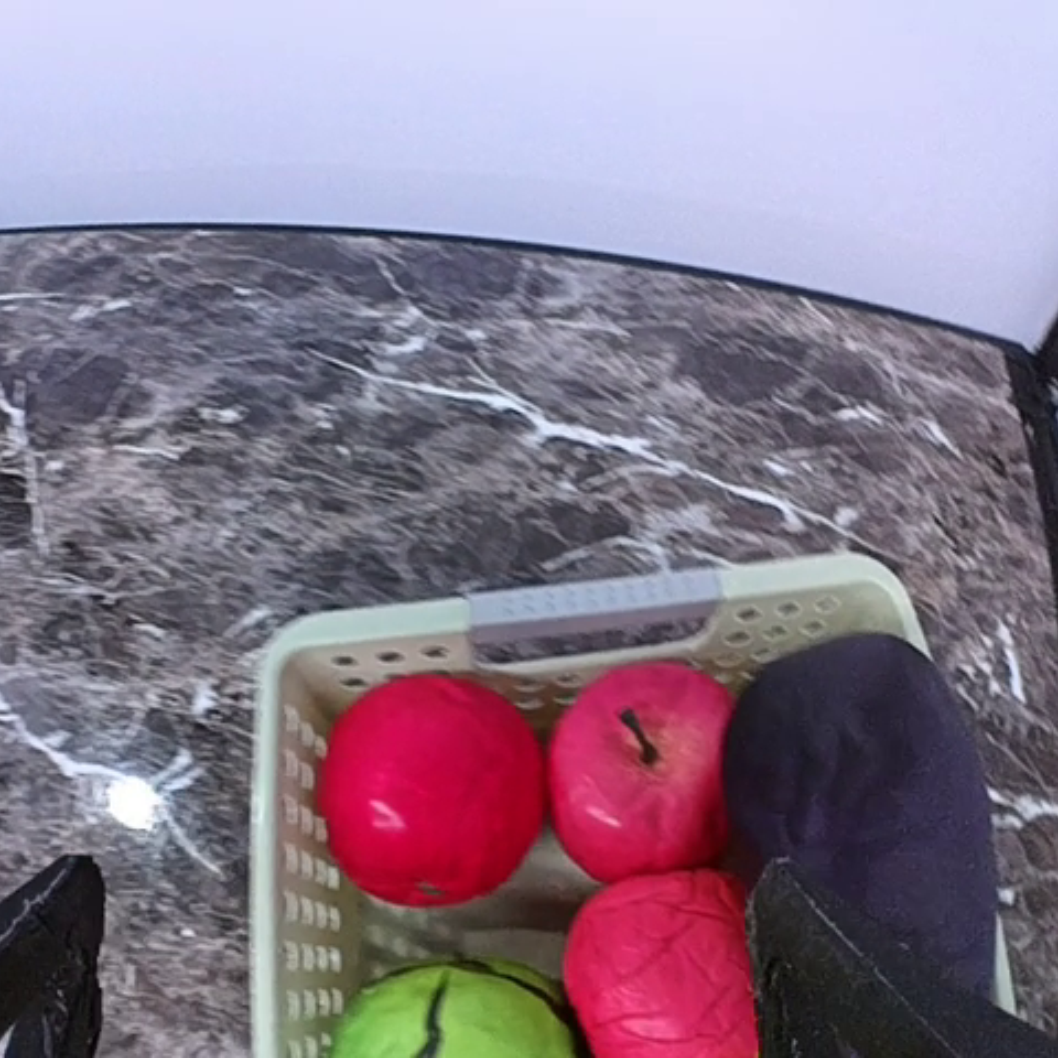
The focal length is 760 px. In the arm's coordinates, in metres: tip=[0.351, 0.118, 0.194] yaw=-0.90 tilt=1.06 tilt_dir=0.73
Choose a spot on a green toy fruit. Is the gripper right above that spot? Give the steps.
Green toy fruit: at (461, 1008)
Where the gripper would land: (472, 954)
Gap right in the image ≈ -0.002 m
Gap up in the image ≈ -0.016 m
Image right, in the arm's axes = (cos(yaw), sin(yaw)) = (cos(-0.90), sin(-0.90)) = (0.622, -0.783)
Image up, in the arm's axes = (-sin(yaw), cos(yaw)) = (0.783, 0.622)
Move = gap right · image right + gap up · image up = -0.002 · (0.622, -0.783) + (-0.016) · (0.783, 0.622) = (-0.014, -0.008) m
Goal = tip + move = (0.351, 0.118) + (-0.014, -0.008) = (0.337, 0.110) m
Distance to move = √((-0.014)² + (-0.008)²) = 0.016 m
Lined up (within 0.02 m)? 0.016 < 0.02, so yes
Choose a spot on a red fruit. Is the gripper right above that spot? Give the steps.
Red fruit: at (433, 792)
Where the gripper would land: (472, 954)
Gap right in the image ≈ -0.009 m
Gap up in the image ≈ 0.047 m
Image right, in the arm's axes = (cos(yaw), sin(yaw)) = (cos(-0.90), sin(-0.90)) = (0.622, -0.783)
Image up, in the arm's axes = (-sin(yaw), cos(yaw)) = (0.783, 0.622)
Move = gap right · image right + gap up · image up = -0.009 · (0.622, -0.783) + 0.047 · (0.783, 0.622) = (0.031, 0.036) m
Goal = tip + move = (0.351, 0.118) + (0.031, 0.036) = (0.382, 0.154) m
Distance to move = √(0.031² + 0.036²) = 0.048 m
Lined up (within 0.02 m)? 0.048 ≥ 0.02, so no
